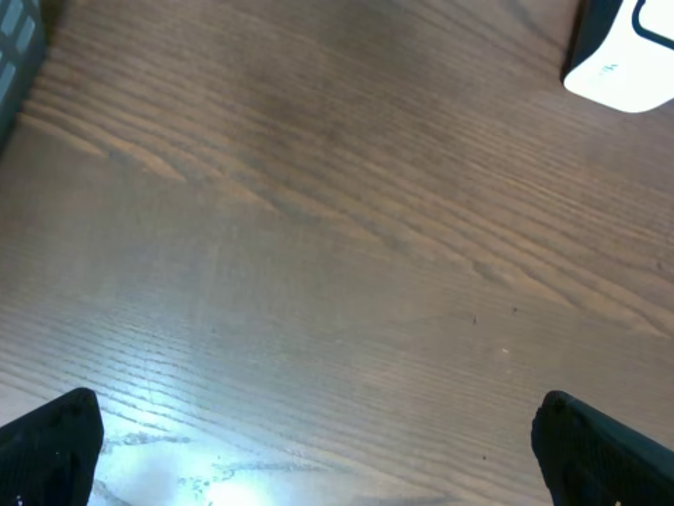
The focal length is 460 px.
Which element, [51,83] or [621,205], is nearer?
[51,83]

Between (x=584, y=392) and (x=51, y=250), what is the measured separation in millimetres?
450

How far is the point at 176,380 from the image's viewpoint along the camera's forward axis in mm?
336

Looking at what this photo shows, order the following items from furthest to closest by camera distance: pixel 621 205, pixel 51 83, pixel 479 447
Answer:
pixel 621 205, pixel 479 447, pixel 51 83

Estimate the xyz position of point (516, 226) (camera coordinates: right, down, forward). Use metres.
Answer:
(0.152, -0.022, 0.397)

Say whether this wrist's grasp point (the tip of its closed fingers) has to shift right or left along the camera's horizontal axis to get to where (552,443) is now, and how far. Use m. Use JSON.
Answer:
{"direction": "right", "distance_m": 0.047}

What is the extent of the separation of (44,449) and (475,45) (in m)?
0.418

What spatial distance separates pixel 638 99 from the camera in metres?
0.398

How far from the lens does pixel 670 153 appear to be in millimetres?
434

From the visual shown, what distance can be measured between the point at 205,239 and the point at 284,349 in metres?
0.104

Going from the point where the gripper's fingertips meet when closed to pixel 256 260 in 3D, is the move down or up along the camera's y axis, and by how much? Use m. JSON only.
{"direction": "up", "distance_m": 0.028}

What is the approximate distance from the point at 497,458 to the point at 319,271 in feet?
0.720

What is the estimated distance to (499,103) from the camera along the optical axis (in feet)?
1.304

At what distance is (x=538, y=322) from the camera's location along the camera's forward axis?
0.400 meters

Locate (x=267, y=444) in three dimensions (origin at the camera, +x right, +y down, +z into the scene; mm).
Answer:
(-54, 148, 349)

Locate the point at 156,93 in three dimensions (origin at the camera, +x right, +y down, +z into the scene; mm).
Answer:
(-137, -120, 337)

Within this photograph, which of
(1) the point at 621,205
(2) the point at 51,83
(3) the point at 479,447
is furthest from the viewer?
(1) the point at 621,205

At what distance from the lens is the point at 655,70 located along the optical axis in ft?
1.201

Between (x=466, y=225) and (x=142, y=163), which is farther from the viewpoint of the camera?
(x=466, y=225)

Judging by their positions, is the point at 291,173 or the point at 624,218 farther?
the point at 624,218

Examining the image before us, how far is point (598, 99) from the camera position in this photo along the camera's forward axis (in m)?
0.411

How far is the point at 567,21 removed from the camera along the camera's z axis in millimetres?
414

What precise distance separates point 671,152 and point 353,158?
30.5cm

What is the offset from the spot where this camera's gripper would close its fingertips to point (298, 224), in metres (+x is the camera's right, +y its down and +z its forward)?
(-0.025, -0.057, 0.263)

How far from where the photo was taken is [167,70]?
340 millimetres

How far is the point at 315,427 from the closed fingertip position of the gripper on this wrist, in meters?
0.282

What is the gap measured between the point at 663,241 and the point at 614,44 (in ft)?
0.615
